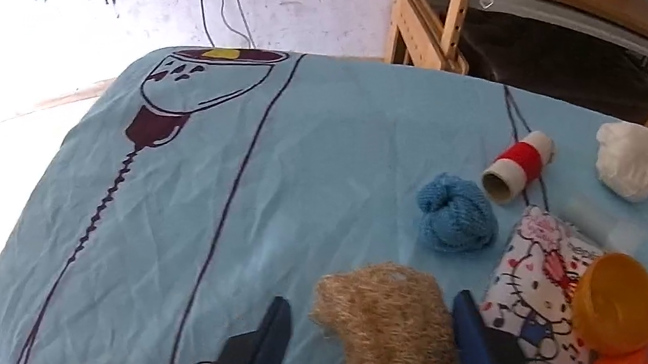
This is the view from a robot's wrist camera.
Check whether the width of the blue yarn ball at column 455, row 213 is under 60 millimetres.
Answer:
yes
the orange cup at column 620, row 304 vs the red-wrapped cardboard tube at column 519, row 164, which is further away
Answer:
the red-wrapped cardboard tube
